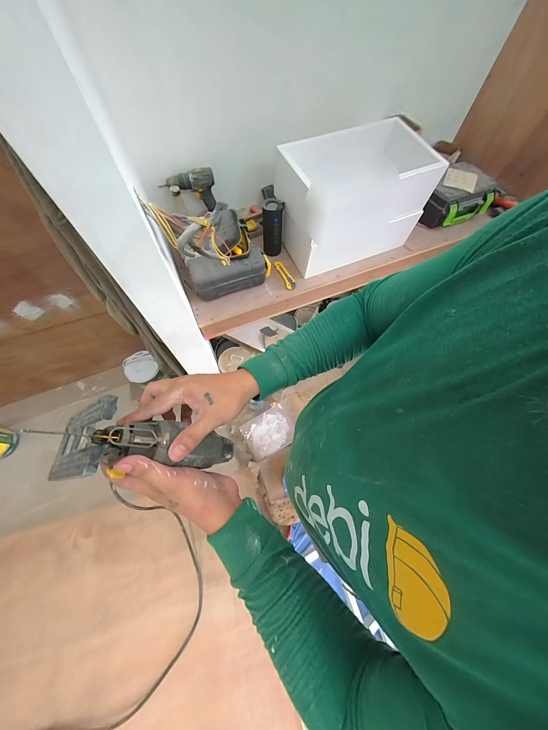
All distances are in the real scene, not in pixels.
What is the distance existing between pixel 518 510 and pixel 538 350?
102 mm

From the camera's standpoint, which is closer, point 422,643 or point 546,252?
point 422,643

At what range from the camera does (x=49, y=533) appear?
66.3 centimetres

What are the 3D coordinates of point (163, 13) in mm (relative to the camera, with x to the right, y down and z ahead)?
(-240, -763, 535)

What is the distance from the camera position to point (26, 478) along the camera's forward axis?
1.32m

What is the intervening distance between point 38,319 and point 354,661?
1.54 m

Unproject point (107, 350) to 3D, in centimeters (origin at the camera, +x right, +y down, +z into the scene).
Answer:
(-97.3, -8.3, 144.2)

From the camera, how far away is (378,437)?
0.25 metres

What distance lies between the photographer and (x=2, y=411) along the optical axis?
1529mm

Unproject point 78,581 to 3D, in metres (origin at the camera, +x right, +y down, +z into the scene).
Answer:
(-0.488, 0.539, 0.614)

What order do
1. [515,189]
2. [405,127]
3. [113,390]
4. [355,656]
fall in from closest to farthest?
1. [355,656]
2. [405,127]
3. [515,189]
4. [113,390]

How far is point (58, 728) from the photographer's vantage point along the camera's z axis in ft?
1.67

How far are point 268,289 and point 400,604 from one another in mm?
872

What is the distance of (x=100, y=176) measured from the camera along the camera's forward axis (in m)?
0.37

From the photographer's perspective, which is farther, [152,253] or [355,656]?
[152,253]

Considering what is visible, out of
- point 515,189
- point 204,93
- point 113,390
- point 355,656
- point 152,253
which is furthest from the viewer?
point 113,390

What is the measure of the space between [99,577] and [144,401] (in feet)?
2.04

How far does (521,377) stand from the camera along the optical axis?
16.5 centimetres

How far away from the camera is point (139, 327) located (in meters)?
0.82

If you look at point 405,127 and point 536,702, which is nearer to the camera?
point 536,702

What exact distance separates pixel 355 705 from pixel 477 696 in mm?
156

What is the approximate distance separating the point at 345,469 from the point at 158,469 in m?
0.21

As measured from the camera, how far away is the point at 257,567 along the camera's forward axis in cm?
26.8
